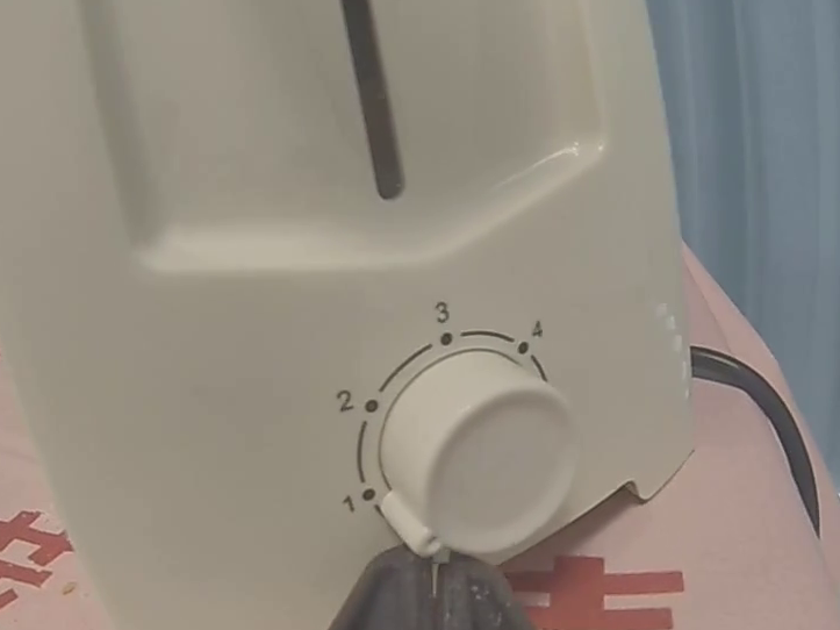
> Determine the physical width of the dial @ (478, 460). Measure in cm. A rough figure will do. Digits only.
3
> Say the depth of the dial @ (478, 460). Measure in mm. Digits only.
82
